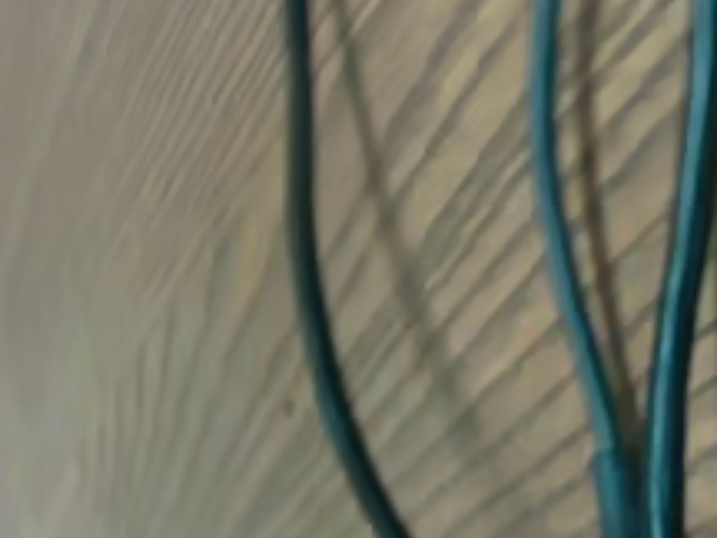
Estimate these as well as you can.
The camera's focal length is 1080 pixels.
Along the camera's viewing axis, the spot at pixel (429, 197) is 18.7 cm out.
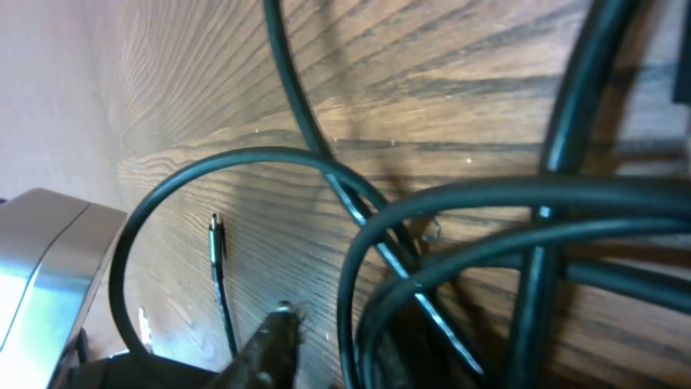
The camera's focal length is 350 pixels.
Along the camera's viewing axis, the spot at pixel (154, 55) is 27.7 cm out.
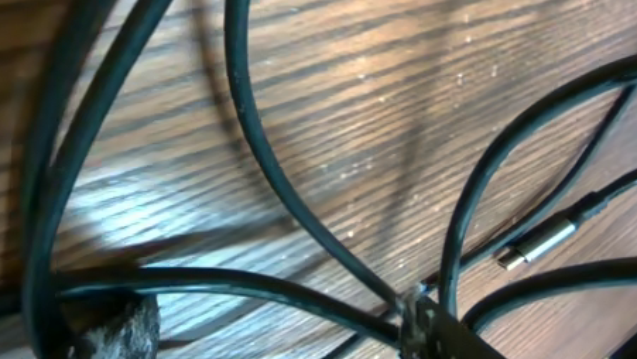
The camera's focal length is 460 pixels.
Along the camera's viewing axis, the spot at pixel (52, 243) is 7.3 cm out.
